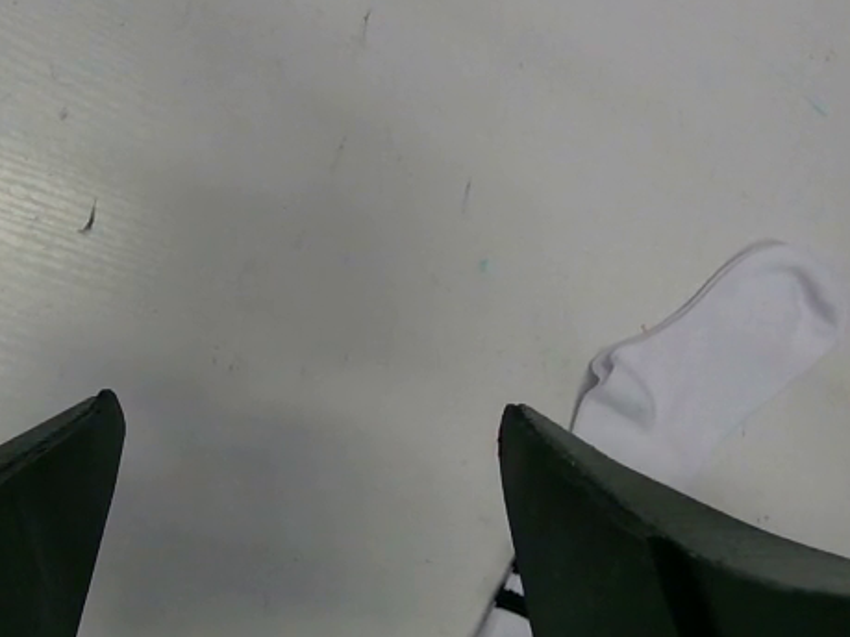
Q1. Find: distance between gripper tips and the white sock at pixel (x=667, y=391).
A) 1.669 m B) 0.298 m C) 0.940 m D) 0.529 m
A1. B

